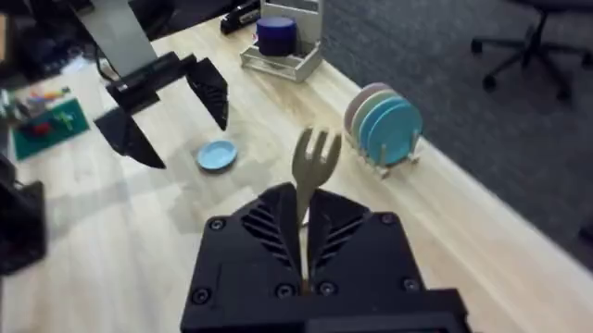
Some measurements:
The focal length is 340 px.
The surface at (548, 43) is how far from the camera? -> 201 cm
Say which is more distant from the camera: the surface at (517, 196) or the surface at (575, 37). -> the surface at (575, 37)
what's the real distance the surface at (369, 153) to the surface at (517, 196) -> 123 cm
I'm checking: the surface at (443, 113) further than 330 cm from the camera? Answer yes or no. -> no
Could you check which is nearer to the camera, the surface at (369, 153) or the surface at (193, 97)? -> the surface at (369, 153)
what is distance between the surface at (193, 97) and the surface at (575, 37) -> 257 cm
